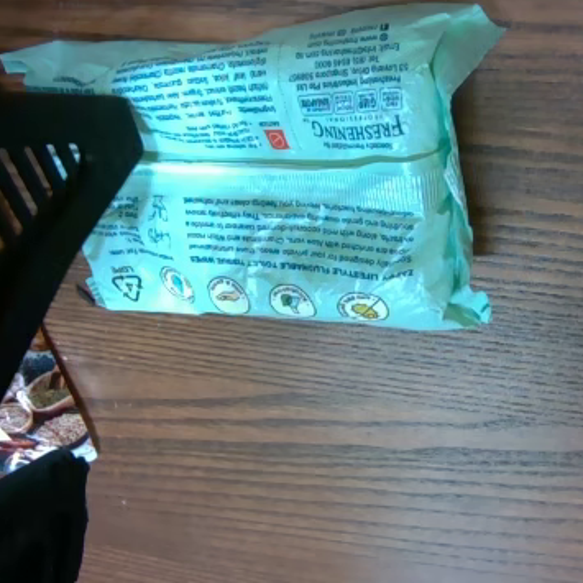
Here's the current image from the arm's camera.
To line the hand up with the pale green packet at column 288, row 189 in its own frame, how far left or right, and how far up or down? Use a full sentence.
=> To center the pale green packet at column 288, row 189 on the tool axis, the gripper moves 0.018 m left and 0.040 m up.
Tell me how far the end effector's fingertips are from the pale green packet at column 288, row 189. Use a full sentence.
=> From the fingertips, the distance to the pale green packet at column 288, row 189 comes to 0.066 m.
